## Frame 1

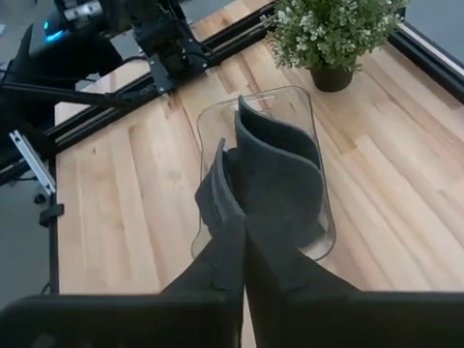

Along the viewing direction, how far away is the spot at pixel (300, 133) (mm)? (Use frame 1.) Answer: 376 millimetres
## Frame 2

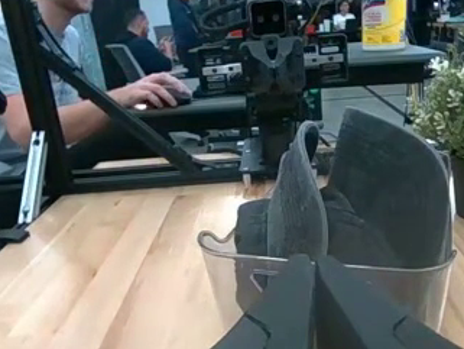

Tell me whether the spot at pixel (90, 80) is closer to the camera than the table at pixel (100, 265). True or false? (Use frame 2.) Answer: False
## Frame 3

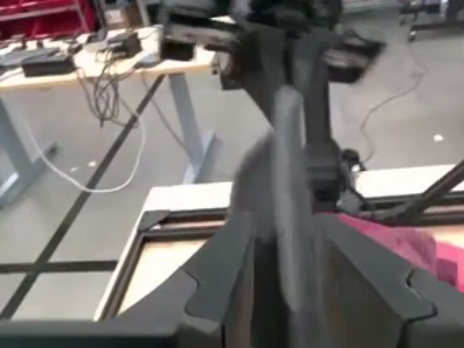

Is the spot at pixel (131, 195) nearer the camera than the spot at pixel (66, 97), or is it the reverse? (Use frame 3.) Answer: The spot at pixel (131, 195)
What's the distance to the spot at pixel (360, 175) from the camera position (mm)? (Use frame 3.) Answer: 968 millimetres
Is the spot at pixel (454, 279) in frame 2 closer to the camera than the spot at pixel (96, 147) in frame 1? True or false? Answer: True
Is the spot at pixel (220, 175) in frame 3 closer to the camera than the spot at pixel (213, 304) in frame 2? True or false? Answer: False
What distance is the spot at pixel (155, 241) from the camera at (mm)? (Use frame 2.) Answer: 585 millimetres
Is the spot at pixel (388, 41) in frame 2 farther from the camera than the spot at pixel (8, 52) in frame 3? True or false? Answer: False
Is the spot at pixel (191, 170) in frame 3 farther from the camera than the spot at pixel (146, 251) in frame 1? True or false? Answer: True
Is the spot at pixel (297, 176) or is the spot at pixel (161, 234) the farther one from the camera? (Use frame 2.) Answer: The spot at pixel (161, 234)
